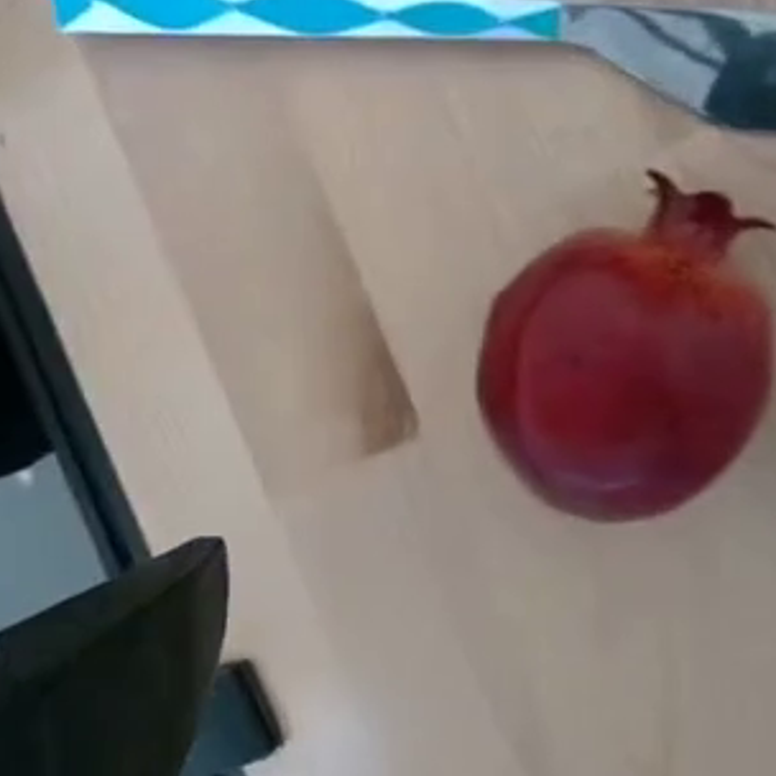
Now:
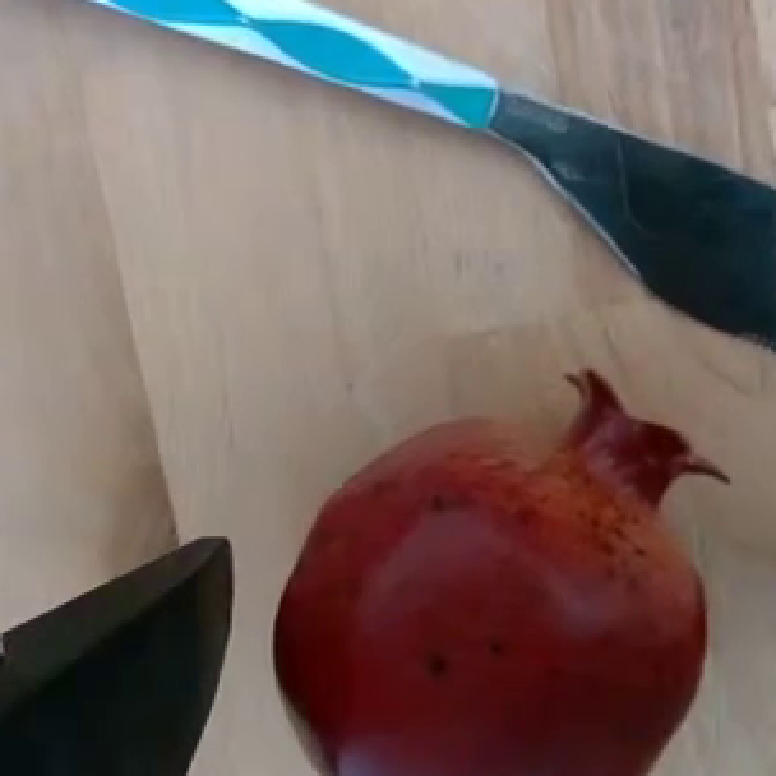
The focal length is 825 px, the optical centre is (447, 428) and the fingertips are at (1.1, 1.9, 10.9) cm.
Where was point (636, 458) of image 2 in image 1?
[699, 222]
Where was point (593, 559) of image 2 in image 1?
[681, 283]
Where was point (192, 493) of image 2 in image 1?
[409, 352]
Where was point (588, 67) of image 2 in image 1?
out of view
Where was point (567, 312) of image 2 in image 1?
[647, 152]
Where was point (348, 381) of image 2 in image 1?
[502, 242]
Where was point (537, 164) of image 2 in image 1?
[596, 49]
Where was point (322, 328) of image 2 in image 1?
[476, 211]
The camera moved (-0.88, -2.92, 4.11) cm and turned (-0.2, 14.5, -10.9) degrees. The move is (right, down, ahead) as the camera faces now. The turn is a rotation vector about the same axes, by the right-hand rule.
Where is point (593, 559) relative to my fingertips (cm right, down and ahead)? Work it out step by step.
Same point in image 1: (681, 283)
Lens distortion: small
Corrected for the turn = (681, 283) rotated by (0.2, -14.5, 10.9) degrees = (490, 312)
Parallax in y = 312 − 559 = -247 px
Pixels from centre = 312 − 428 = -116 px
Depth = (focal length × move down − pixels from centre × move ahead) ÷ parallax = (825 × (-2.92) − (-116) × 4.11) ÷ (-247) = (-2409 − (-476.76)) ÷ (-247) = -1932.24 ÷ (-247) = 7.8 cm
Right of the camera = (x − centre x) × depth ÷ focal length = (593 − 447) × 7.8 ÷ 825 = 1.4 cm
Down from the camera = (y − centre y) × depth ÷ focal length = (559 − 428) × 7.8 ÷ 825 = 1.2 cm
Offset = (right, down, depth) − fingertips = (1.4, 1.2, 7.8) − (1.1, 1.9, 10.9) = (0.3, -0.7, -3.1) cm
Would the fingertips close on that exact spot? maybe
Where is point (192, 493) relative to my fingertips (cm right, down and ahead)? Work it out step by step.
Same point in image 1: (409, 352)
Lens distortion: small
Corrected for the turn = (409, 352) rotated by (0.2, -14.5, 10.9) degrees = (210, 319)
Parallax in y = 319 − 493 = -174 px
Pixels from centre = 319 − 428 = -109 px
Depth = (focal length × move down − pixels from centre × move ahead) ÷ parallax = (825 × (-2.92) − (-109) × 4.11) ÷ (-174) = (-2409 − (-447.99)) ÷ (-174) = -1961.01 ÷ (-174) = 11.3 cm
Right of the camera = (x − centre x) × depth ÷ focal length = (192 − 447) × 11.3 ÷ 825 = -3.5 cm
Down from the camera = (y − centre y) × depth ÷ focal length = (493 − 428) × 11.3 ÷ 825 = 0.9 cm
Offset = (right, down, depth) − fingertips = (-3.5, 0.9, 11.3) − (1.1, 1.9, 10.9) = (-4.6, -1.0, 0.4) cm
Would the fingertips close on that exact spot? maybe
